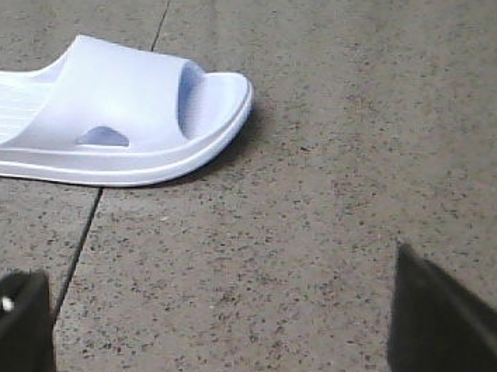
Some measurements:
Query: Check: the slipper @ column 114, row 115 lies to the left of the end effector? Write 1 for yes and 0 for no.
Result: 1
Query: Distance the end effector must still advance to draw even with the slipper @ column 114, row 115? Roughly is fine. Answer in a sentence.
Result: To be level with the slipper @ column 114, row 115, the gripper must still advance 29cm.
